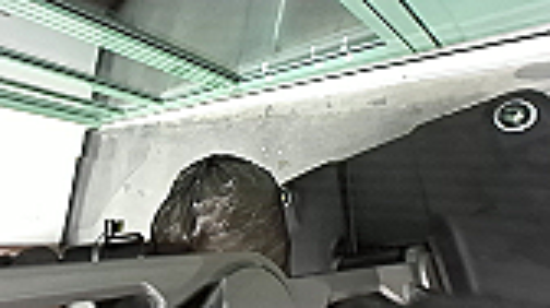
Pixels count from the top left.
<question>What's the camera depth reading for point (397, 80)?</question>
<answer>I'd say 91.4 centimetres.</answer>
<question>how far is the bag at pixel (224, 204) from point (397, 80) in real life</question>
<answer>Roughly 72.7 centimetres in a straight line.</answer>
<question>Can you tell me whether point (155, 162) or the bag at pixel (224, 204) is closer to the camera?</question>
<answer>Looks like the bag at pixel (224, 204).</answer>
